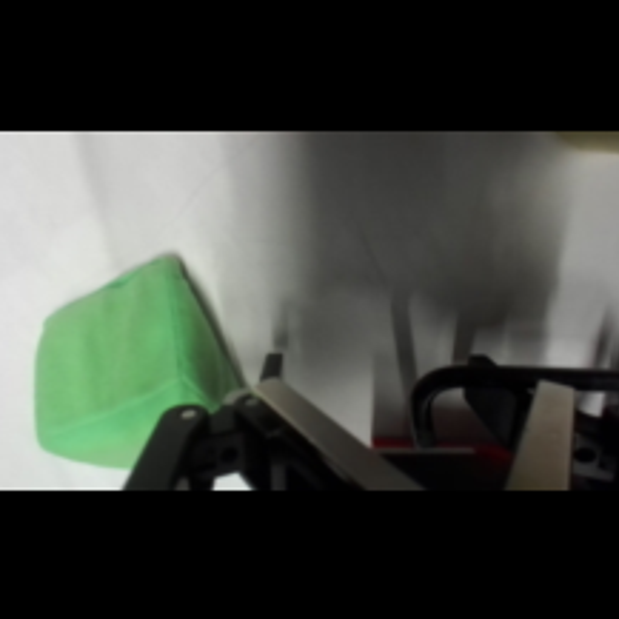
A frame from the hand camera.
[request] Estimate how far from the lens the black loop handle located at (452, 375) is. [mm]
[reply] approx. 128 mm
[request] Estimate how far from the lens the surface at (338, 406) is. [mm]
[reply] approx. 184 mm
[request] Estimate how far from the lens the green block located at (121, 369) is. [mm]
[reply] approx. 144 mm
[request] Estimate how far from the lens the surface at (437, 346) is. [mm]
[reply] approx. 170 mm
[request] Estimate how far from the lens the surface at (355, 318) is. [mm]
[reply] approx. 167 mm
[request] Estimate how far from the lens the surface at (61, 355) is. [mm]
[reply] approx. 154 mm
